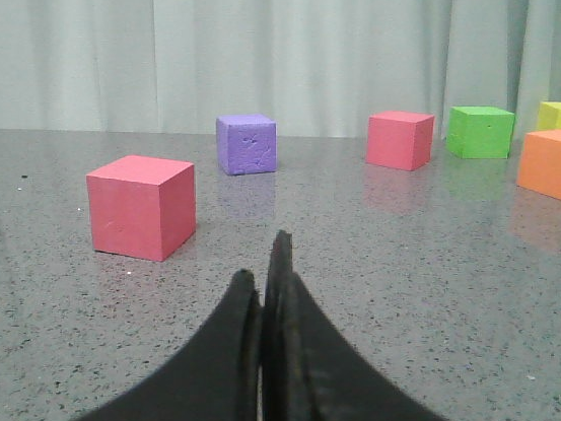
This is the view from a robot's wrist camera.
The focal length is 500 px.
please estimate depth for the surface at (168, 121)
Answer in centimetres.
~78.4cm
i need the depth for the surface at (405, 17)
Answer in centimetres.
~71.9cm
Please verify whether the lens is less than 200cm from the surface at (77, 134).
yes
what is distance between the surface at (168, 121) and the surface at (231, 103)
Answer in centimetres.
~10.5cm
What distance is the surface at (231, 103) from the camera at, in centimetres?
~77.2cm
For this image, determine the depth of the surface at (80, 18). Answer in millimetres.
~741mm
